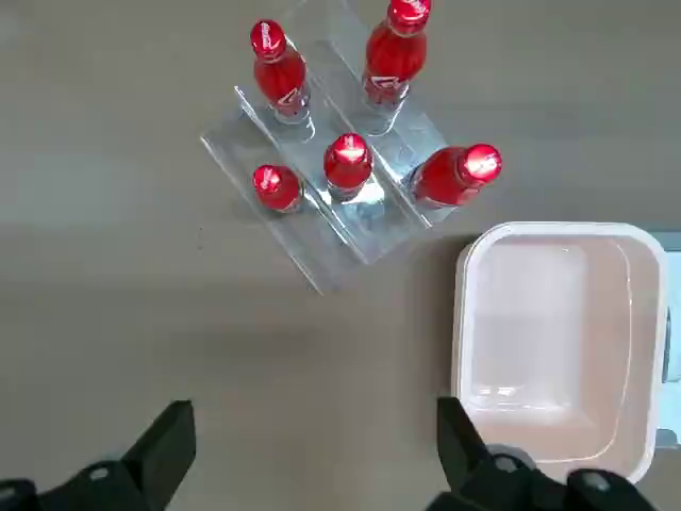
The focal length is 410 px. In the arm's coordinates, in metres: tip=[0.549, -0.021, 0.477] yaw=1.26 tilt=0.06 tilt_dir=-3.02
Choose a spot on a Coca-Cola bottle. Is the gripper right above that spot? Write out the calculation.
Coca-Cola bottle: pixel (398, 45)
Where the gripper would land: (344, 272)
Offset right in the image ≈ 0.050 m
Offset up in the image ≈ 0.209 m
Image right, in the arm's axes = (cos(yaw), sin(yaw)) = (cos(1.26), sin(1.26)) = (0.306, 0.952)
Image up, in the arm's axes = (-sin(yaw), cos(yaw)) = (-0.952, 0.306)
Move = offset right * image right + offset up * image up = 0.050 * (0.306, 0.952) + 0.209 * (-0.952, 0.306) = (-0.184, 0.112) m
Goal = tip + move = (0.549, -0.021) + (-0.184, 0.112) = (0.365, 0.091) m
Length of the move = sqrt((-0.184)^2 + 0.112^2) = 0.215 m
Lined up (within 0.02 m)? 0.215 >= 0.02, so no
